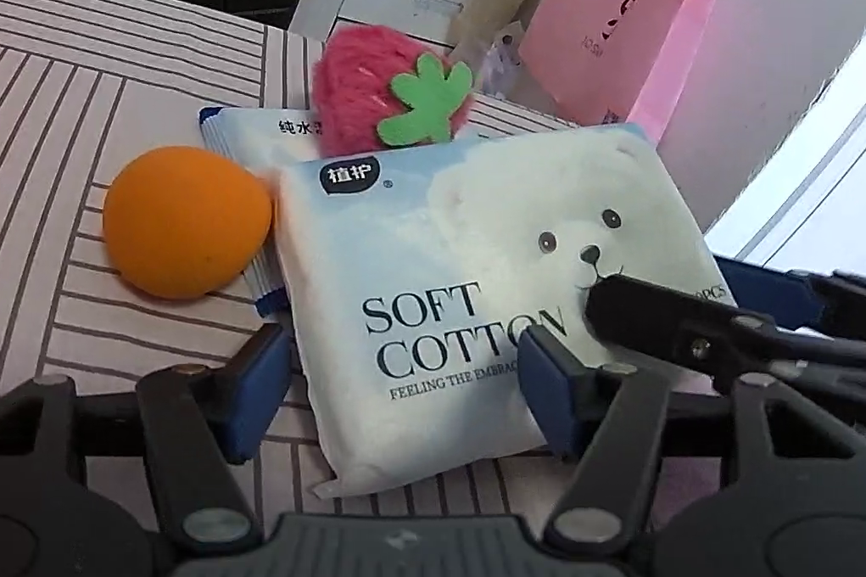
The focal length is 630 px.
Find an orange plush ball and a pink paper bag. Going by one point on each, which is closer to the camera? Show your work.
Orange plush ball: at (184, 217), depth ≈ 14.7 cm
Pink paper bag: at (613, 37), depth ≈ 84.4 cm
Compare the depths: 14.7 < 84.4
Closer to the camera: orange plush ball
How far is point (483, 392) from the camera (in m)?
0.154
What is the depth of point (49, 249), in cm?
15.6
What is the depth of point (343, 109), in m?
0.209
